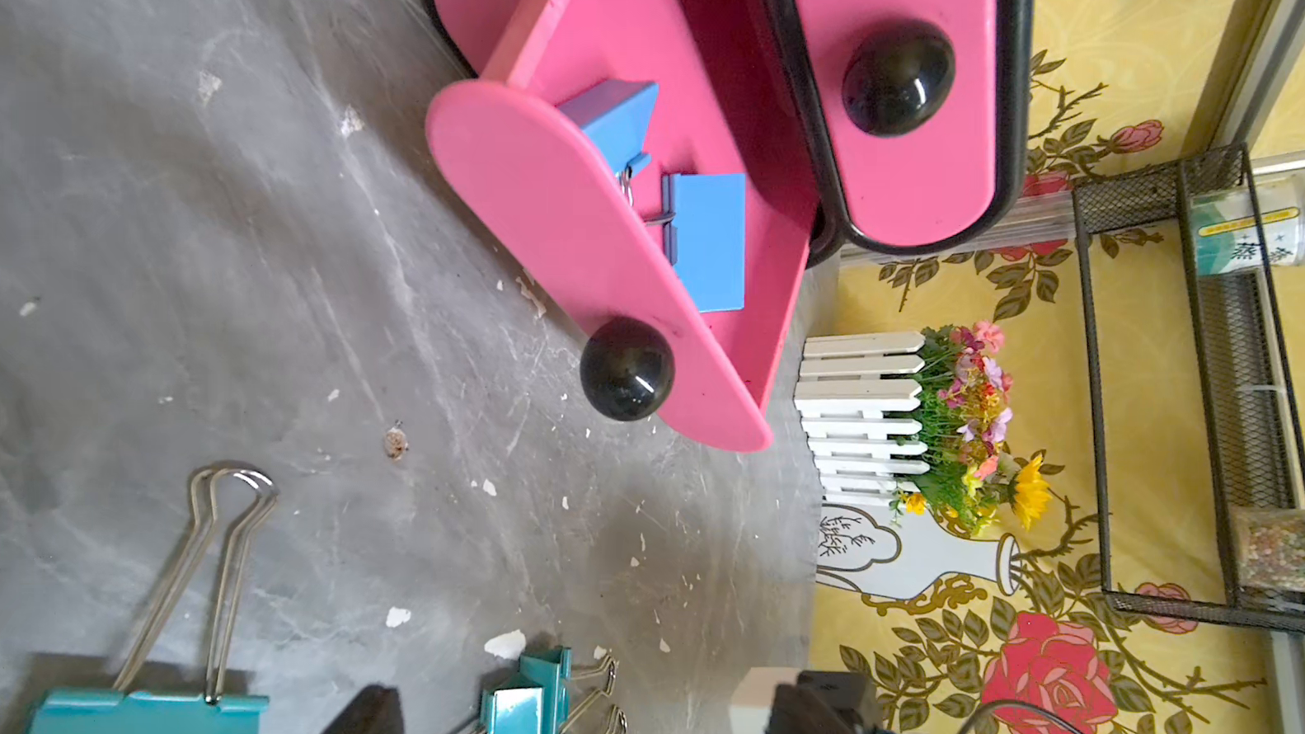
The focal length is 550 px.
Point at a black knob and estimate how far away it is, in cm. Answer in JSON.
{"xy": [899, 71], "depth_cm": 16.4}
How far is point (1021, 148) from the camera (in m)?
0.196
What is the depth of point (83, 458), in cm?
13.1
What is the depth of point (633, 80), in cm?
19.7
